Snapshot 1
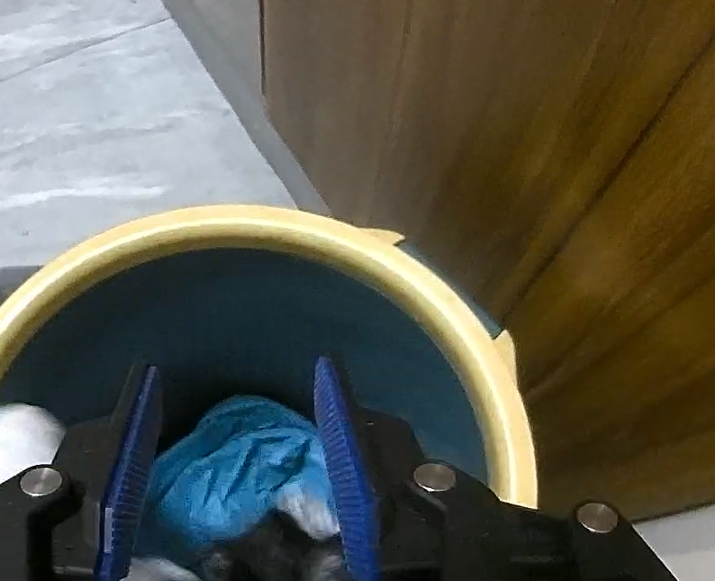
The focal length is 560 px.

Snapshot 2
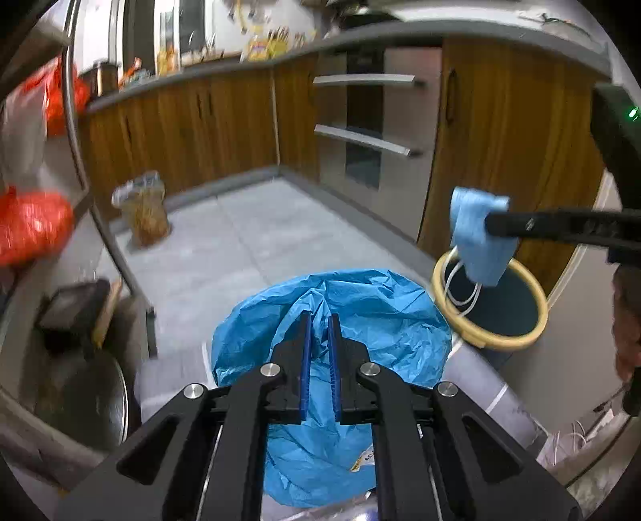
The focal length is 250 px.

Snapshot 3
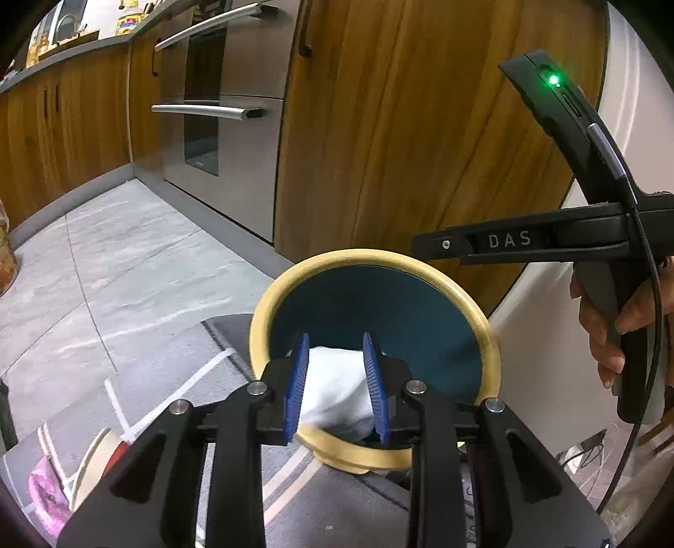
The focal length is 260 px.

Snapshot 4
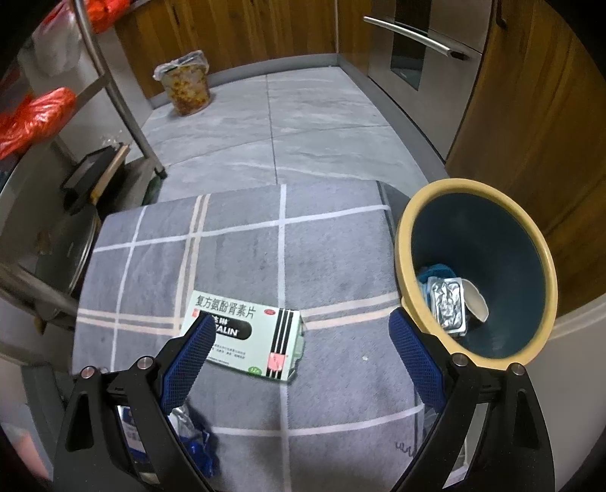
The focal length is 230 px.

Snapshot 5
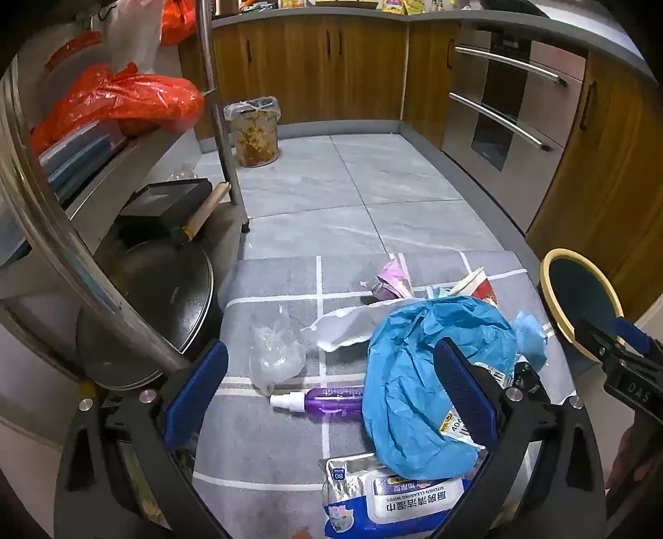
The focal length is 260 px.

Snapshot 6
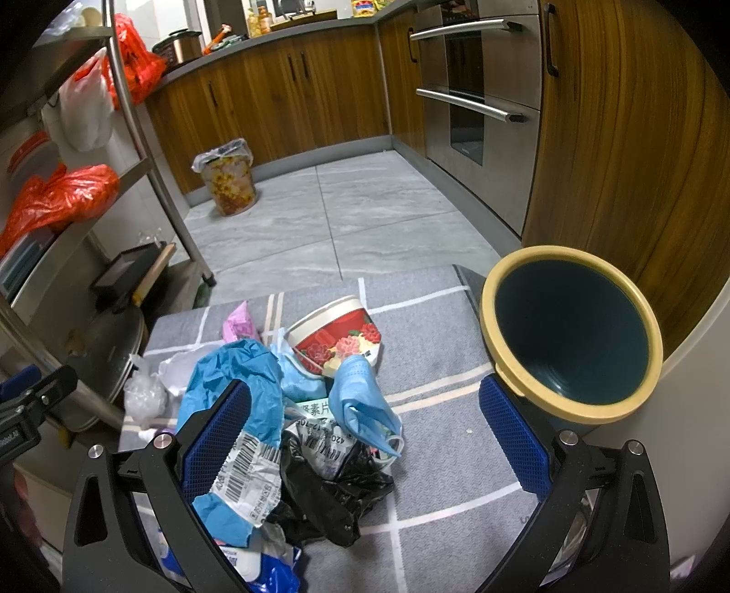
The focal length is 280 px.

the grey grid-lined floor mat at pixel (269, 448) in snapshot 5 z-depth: 0.221 m
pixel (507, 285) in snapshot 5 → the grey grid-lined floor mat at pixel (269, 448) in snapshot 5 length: 0.424 m
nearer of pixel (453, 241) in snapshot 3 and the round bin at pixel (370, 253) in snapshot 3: Pixel (453, 241) in snapshot 3
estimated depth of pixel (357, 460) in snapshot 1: 0.091 m
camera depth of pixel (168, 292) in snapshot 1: 0.280 m
